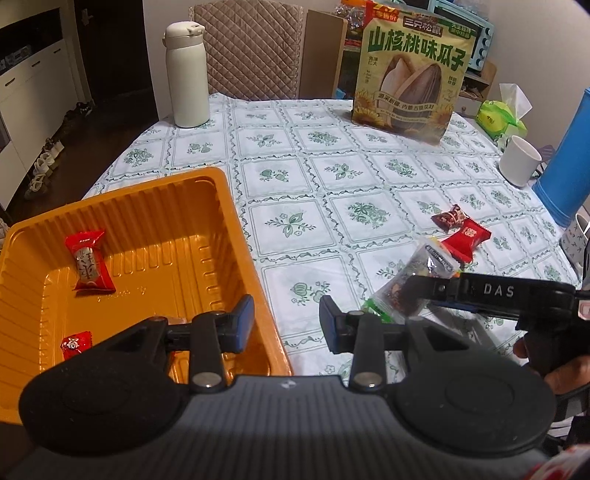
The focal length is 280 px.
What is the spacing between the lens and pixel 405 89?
397 mm

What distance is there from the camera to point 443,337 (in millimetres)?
77

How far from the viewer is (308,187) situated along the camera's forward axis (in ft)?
1.16

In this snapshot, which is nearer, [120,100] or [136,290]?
[136,290]

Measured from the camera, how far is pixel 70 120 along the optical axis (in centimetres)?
180.3

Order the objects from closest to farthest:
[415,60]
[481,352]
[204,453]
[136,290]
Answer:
[204,453], [481,352], [136,290], [415,60]

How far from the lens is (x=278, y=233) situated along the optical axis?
29.9 cm

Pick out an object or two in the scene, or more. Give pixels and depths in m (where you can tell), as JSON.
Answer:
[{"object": "white flask", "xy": [186, 74], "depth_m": 0.364}, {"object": "white mug", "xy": [520, 160]}, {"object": "blue thermos", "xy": [568, 162]}, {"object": "orange tray", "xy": [229, 236], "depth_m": 0.211}, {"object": "large sunflower-seed bag", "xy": [412, 77], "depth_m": 0.374}]

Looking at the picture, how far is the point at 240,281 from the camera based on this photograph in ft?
0.64

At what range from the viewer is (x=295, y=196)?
33.9 centimetres

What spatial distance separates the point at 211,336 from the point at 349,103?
581 millimetres

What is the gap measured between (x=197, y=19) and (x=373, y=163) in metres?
0.88

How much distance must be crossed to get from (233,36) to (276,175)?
0.83 m

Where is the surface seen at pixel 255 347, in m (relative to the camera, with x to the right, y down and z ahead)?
(-0.022, 0.077, 0.174)

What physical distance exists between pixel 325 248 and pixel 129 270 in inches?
8.24

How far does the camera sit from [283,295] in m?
0.25

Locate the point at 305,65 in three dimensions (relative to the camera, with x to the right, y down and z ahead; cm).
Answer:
(8.1, -76.6, 108.6)

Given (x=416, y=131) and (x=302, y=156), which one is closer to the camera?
(x=302, y=156)
